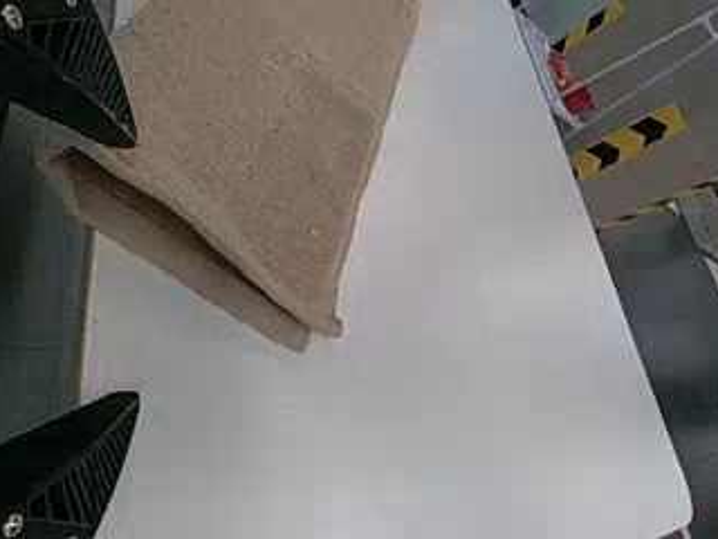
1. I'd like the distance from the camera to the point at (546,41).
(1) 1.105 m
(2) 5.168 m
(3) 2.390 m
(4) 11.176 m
(3) 2.390 m
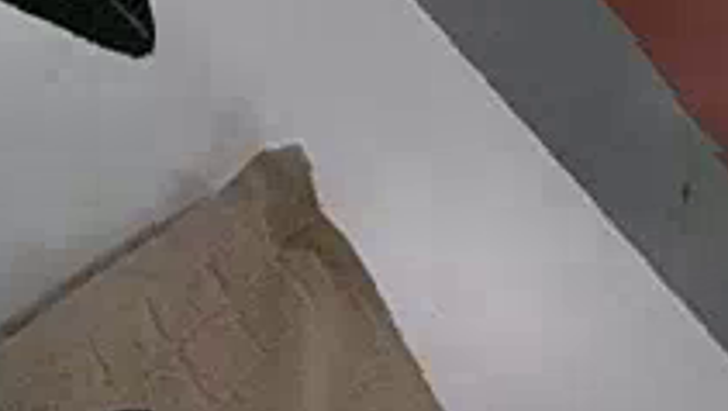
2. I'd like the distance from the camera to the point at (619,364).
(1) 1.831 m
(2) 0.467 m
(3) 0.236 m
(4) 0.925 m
(2) 0.467 m
